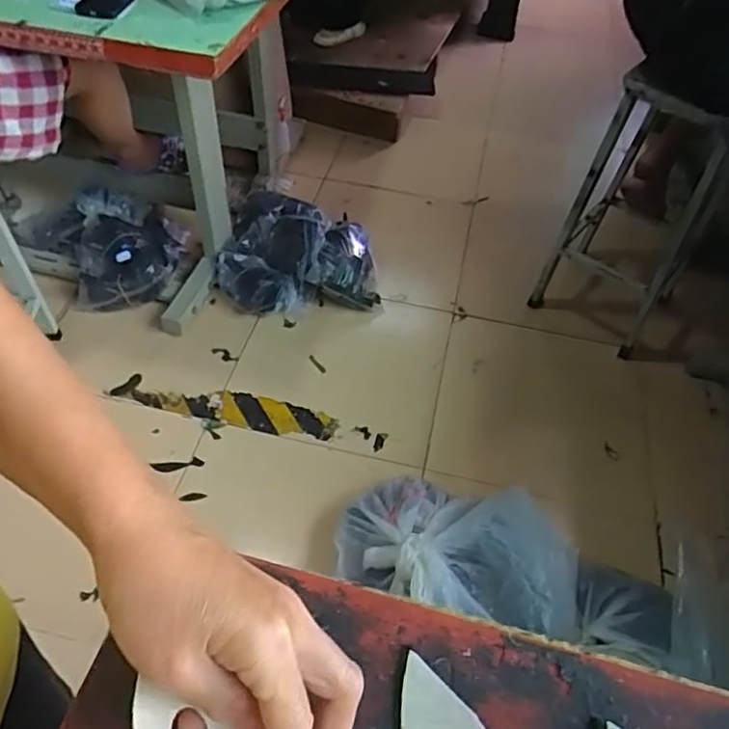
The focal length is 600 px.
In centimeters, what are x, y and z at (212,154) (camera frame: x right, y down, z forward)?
(-37.5, -51.7, 148.3)

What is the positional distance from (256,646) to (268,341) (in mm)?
1299

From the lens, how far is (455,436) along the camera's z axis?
1.375m

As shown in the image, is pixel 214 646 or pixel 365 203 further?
pixel 365 203

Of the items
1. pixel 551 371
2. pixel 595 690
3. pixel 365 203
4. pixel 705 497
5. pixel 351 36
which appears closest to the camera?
pixel 595 690

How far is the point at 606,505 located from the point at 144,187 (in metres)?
1.377

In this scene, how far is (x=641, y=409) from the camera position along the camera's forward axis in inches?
55.31

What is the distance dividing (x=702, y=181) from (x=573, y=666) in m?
1.248

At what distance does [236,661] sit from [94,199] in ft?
5.241

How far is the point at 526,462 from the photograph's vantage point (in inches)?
52.76

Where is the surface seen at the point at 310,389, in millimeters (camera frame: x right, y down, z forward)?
(-127, 58, 1427)

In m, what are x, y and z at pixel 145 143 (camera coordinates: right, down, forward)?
(-0.529, -0.534, 1.450)

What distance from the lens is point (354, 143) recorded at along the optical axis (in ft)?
6.843

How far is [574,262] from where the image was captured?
151.7cm

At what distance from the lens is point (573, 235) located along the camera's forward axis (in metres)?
1.500

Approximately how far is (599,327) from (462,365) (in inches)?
15.47

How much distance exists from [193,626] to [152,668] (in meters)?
0.023

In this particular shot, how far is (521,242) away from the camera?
5.821 feet

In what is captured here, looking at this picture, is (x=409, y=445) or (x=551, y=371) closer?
(x=409, y=445)

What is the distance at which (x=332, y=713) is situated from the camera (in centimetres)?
26.0

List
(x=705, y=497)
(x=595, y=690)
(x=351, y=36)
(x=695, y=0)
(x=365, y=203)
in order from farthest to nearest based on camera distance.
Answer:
(x=351, y=36) > (x=365, y=203) > (x=705, y=497) > (x=695, y=0) > (x=595, y=690)

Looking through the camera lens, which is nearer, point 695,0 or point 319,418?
point 695,0

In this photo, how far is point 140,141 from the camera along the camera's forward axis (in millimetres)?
1426
